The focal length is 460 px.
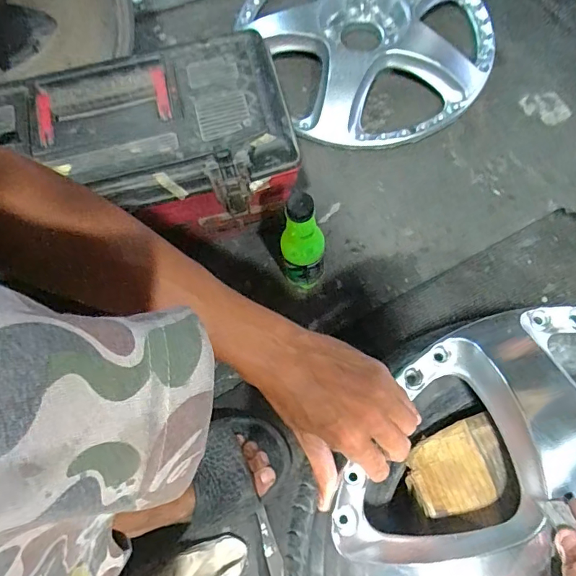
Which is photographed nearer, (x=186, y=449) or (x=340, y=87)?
(x=186, y=449)

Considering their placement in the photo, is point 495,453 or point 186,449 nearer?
point 186,449

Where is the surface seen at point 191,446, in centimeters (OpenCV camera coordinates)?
(-3.2, 5.3, 15.3)

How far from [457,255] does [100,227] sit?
530 mm

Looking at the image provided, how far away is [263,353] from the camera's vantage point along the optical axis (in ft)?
1.11

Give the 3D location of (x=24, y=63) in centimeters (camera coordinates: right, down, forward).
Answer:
(-48.0, -40.9, 84.0)

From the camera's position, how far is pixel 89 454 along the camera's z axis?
134mm

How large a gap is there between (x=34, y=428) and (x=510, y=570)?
33.9 centimetres

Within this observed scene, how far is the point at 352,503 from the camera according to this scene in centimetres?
37.5

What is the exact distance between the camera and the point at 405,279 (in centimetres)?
66.5

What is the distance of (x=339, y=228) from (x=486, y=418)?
0.36 m

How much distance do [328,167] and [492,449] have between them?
0.49 meters

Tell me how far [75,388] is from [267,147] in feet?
1.40

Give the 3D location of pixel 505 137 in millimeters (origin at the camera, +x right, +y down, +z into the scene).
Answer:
(345, -240, 732)

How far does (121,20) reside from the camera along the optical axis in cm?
69.0

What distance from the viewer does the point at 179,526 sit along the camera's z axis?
1.649ft

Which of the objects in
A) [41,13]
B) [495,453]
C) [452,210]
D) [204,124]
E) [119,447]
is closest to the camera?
[119,447]

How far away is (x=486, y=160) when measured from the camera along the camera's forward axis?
0.72 metres

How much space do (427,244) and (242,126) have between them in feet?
1.08

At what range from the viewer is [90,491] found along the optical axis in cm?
13.8

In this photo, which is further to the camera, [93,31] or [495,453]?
[93,31]

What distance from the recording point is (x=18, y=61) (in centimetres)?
83.8

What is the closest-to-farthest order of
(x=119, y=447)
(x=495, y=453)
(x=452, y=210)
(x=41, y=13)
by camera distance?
(x=119, y=447) < (x=495, y=453) < (x=452, y=210) < (x=41, y=13)
